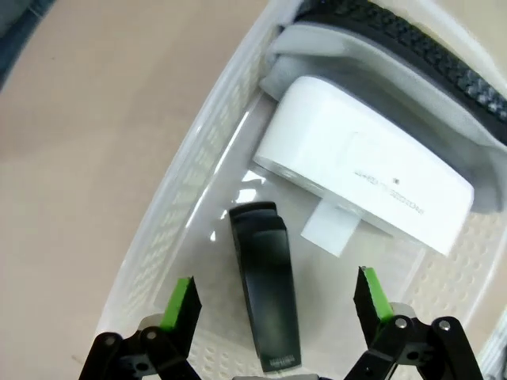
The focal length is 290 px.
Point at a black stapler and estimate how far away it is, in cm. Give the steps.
Position in the image: (267, 297)
Endpoints: (243, 291), (293, 281)
Size in pixels = sqrt((293 - 243)^2 + (291 - 281)^2) = 51 px
Real size: about 3.1 cm
Depth = focal length * real size / size in pixels = 290 * 3.1 / 51 = 17.6 cm
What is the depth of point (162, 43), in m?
0.193
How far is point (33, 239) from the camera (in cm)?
19.0
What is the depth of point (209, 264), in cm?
20.3
